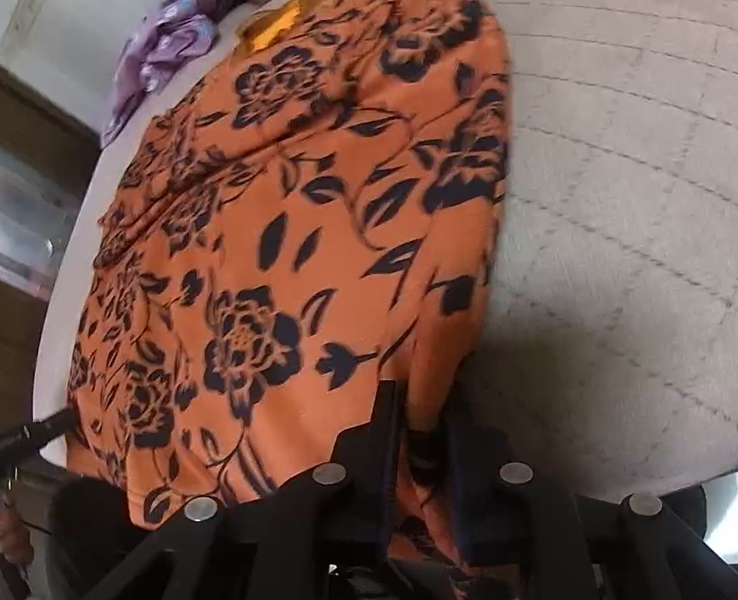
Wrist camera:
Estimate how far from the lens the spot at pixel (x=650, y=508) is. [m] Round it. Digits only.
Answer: 0.06
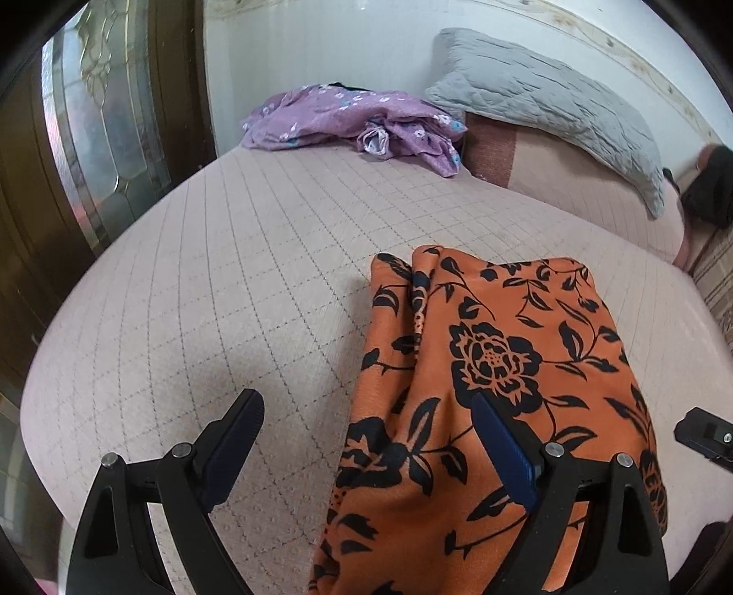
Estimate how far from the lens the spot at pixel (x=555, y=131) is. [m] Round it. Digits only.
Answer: 0.37
